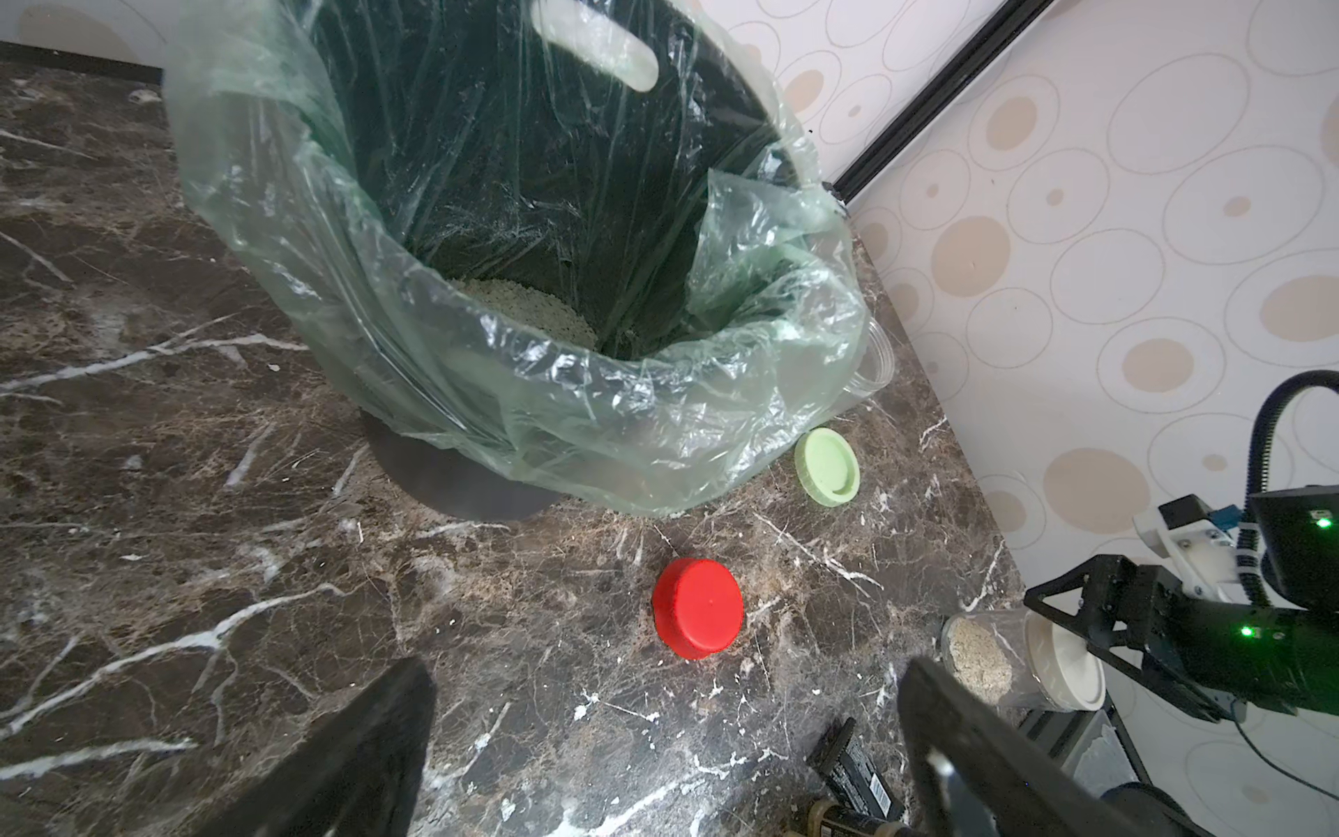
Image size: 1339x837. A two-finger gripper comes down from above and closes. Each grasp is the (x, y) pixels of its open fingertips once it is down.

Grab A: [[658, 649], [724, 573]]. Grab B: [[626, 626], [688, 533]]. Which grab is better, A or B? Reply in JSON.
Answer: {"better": "A", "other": "slips"}

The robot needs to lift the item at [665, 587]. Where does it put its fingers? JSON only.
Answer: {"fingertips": [[683, 548], [699, 674]]}

